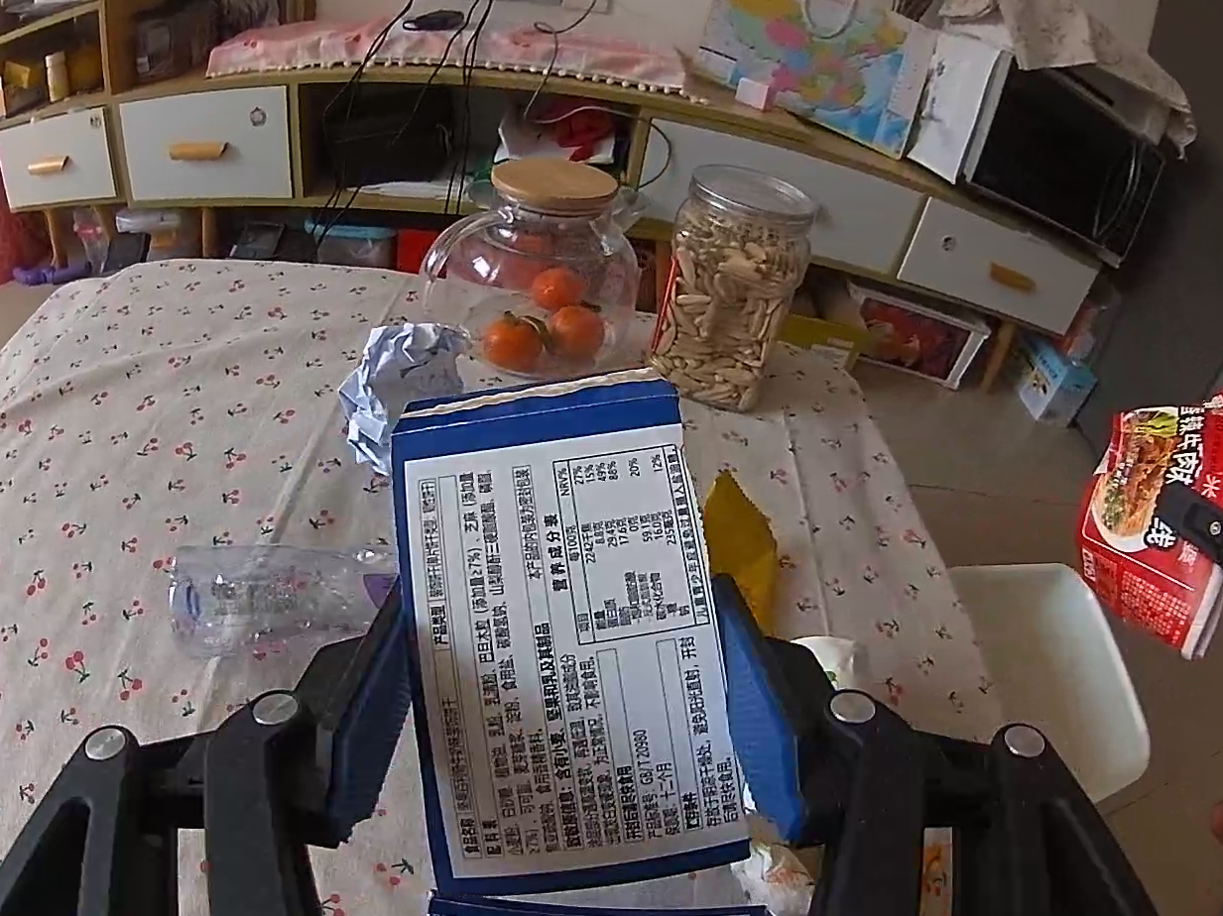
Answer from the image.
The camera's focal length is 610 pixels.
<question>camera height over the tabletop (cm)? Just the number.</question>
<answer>26.1</answer>
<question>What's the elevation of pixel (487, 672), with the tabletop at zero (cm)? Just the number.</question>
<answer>15.8</answer>
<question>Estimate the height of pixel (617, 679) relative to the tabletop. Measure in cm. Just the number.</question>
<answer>16.1</answer>
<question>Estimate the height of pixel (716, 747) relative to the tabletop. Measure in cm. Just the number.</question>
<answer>15.9</answer>
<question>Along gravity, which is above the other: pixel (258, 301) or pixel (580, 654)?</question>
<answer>pixel (580, 654)</answer>
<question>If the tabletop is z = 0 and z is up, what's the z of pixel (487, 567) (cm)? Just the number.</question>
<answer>16.7</answer>
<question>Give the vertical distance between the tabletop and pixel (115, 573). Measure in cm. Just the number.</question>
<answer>0.0</answer>
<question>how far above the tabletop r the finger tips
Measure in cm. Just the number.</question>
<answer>14.7</answer>
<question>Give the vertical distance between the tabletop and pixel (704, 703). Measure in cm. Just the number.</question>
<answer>16.2</answer>
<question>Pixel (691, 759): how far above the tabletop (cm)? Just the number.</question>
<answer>15.7</answer>
